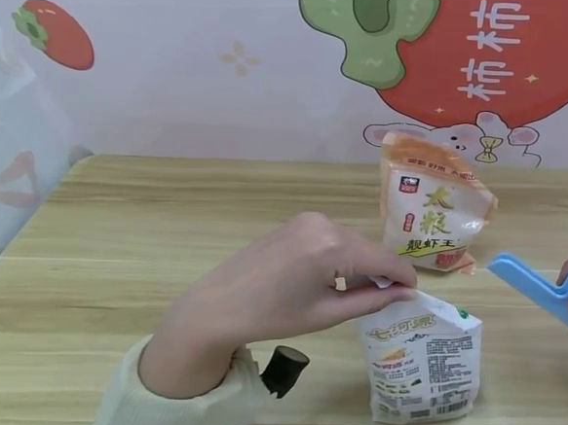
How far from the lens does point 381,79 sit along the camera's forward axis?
491 mm

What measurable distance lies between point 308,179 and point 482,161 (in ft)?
0.786

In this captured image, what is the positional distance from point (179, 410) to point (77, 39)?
16.87 inches

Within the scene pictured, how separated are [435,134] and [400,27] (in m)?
0.181

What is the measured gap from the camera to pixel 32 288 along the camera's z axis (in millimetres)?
578

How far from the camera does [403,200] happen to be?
1.450 ft

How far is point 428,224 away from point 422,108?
0.173 meters

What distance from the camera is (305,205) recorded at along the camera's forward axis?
1.947ft

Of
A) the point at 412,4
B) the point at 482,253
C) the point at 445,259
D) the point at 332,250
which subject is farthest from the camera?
the point at 482,253

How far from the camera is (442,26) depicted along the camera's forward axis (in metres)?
0.429

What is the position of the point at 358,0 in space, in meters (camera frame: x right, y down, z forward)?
(0.067, -0.228, 0.417)

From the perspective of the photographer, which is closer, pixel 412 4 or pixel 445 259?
pixel 412 4

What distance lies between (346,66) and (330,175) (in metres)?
0.177

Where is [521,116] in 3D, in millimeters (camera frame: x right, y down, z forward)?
(288, -129, 502)

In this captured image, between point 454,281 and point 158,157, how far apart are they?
0.442 metres

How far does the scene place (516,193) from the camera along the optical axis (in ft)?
1.806

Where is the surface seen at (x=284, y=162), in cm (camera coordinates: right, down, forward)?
(0.1, -7.6, 64.0)

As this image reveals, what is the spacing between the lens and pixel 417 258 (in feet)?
1.546

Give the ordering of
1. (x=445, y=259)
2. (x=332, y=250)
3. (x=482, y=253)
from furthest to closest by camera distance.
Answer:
(x=482, y=253)
(x=445, y=259)
(x=332, y=250)

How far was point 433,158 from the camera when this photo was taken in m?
0.400

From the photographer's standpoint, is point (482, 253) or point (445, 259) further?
point (482, 253)

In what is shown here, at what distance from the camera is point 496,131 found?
1.743ft
